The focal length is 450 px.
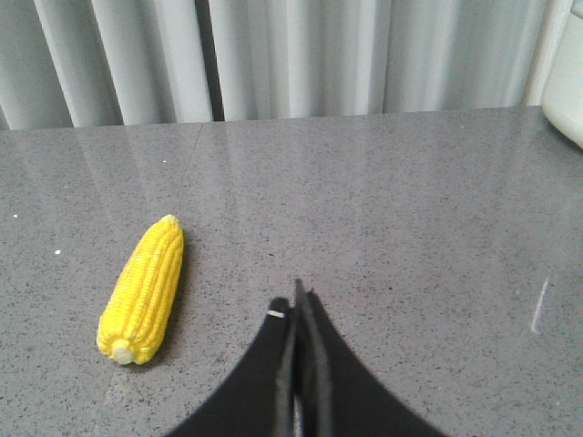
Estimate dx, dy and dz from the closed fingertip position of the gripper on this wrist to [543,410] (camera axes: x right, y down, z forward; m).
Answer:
(0.176, 0.110, 0.201)

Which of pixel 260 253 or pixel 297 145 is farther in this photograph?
pixel 297 145

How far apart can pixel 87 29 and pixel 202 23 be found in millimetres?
182

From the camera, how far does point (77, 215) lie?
545mm

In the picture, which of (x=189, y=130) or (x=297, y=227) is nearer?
(x=297, y=227)

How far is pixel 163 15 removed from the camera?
2.238 feet

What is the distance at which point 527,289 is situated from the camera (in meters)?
0.41

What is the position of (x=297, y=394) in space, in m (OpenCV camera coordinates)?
(0.002, 0.039, 0.095)

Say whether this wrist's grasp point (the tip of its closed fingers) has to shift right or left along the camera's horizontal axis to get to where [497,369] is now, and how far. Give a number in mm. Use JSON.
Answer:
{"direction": "right", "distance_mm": 157}

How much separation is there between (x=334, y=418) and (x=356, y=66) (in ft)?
2.37

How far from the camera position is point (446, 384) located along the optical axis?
337 millimetres

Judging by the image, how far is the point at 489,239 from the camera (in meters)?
0.47

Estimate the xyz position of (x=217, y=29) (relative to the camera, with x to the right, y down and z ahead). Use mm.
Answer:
(-110, -276, 697)

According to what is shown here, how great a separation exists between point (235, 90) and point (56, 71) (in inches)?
11.10

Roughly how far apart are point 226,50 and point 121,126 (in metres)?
0.22

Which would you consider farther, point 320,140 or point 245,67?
point 245,67

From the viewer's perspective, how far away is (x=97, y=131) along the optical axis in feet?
2.46

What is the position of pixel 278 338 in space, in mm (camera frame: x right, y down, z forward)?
(-2, 26, 90)

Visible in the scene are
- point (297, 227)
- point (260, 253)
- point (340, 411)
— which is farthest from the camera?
point (297, 227)

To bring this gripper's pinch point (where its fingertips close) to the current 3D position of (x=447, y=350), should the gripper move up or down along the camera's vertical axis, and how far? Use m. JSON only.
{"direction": "down", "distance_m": 0.083}

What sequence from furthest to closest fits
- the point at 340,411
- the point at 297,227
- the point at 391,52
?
1. the point at 391,52
2. the point at 297,227
3. the point at 340,411

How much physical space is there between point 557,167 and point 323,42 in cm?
38.6

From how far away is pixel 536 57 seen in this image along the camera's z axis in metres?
0.73

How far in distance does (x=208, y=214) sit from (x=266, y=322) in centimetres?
44.9

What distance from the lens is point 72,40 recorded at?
70.4 centimetres

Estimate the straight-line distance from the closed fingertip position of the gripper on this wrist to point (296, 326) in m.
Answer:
0.02

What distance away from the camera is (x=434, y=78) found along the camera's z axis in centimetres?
74.4
